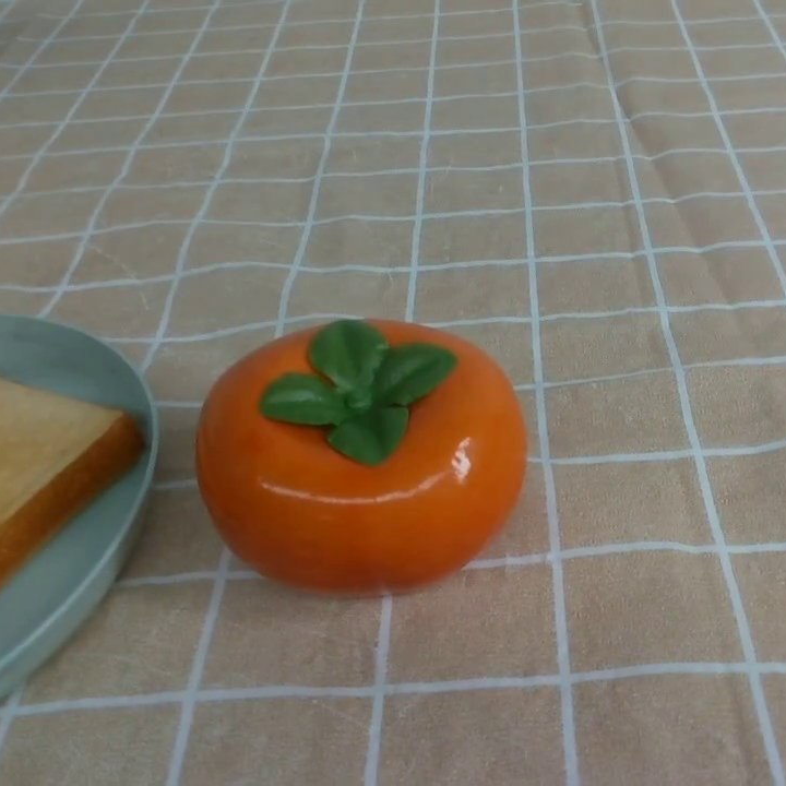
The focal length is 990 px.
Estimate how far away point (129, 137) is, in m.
0.506
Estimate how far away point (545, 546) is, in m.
0.287
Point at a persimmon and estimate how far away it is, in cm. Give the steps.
Pixel: (362, 424)
Edges: (195, 456), (525, 456)
Apparent size = 525 - 195 = 330 px
True size ≈ 8.6 cm
Depth = focal length * true size / apparent size = 990 * 8.6 / 330 = 25.8 cm
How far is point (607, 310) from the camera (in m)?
0.371
